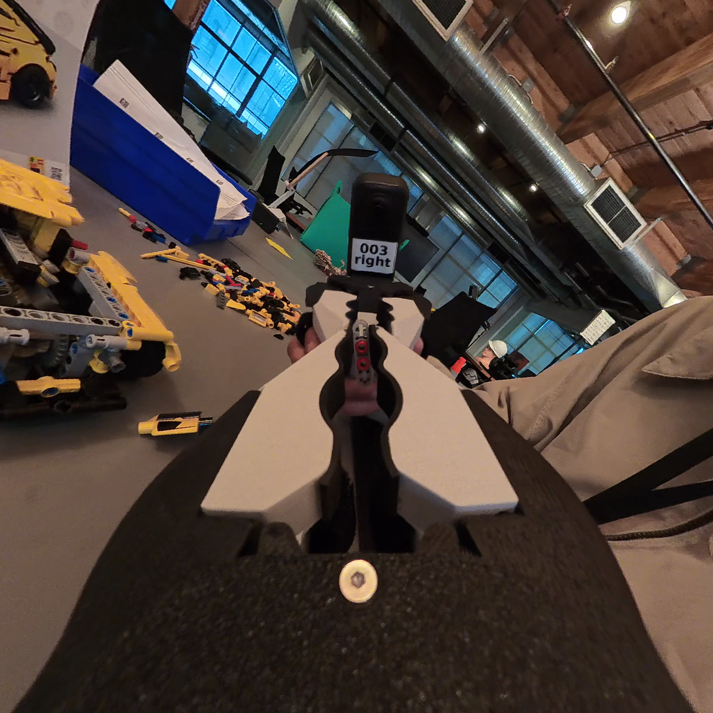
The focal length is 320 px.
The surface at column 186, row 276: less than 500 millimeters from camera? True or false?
true
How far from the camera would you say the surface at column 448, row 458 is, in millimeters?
It's roughly 74 millimeters from the lens.
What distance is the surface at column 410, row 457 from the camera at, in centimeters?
7 centimeters or so.
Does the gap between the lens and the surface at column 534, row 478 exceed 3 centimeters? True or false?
true
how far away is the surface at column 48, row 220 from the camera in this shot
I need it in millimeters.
195 millimeters or so.
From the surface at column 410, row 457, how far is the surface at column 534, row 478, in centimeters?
approx 3 centimeters
